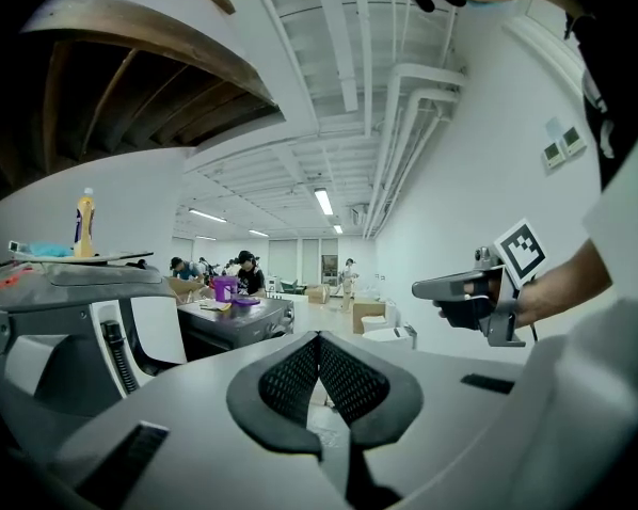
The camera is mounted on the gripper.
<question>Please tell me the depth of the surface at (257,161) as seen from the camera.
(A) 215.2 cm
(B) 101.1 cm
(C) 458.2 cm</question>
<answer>(A) 215.2 cm</answer>
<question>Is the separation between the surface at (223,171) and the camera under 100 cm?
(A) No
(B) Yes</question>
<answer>(A) No</answer>
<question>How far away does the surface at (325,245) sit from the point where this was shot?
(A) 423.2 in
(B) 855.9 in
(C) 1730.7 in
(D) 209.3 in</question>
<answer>(D) 209.3 in</answer>
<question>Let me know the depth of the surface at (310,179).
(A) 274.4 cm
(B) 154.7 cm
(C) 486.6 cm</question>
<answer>(A) 274.4 cm</answer>
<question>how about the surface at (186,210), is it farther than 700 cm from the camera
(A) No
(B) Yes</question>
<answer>(A) No</answer>
